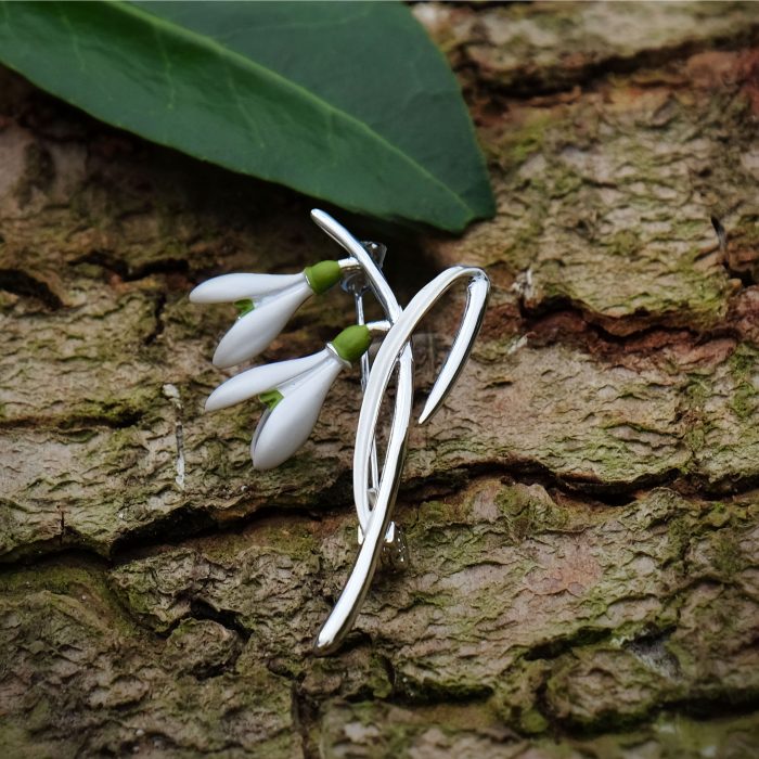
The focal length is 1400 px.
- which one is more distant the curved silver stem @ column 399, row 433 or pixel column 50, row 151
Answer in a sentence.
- Pixel column 50, row 151 is more distant.
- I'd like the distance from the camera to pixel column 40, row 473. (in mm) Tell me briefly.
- Depth: 149 mm.
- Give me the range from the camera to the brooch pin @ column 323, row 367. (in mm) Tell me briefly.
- Roughly 148 mm.
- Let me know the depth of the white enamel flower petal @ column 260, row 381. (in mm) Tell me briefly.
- 146 mm, roughly.
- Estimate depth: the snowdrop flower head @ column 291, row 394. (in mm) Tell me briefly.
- Estimated at 146 mm.
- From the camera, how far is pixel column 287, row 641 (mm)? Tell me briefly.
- Around 140 mm.
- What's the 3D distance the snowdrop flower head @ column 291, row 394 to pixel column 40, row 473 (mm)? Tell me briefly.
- About 28 mm, straight-line.
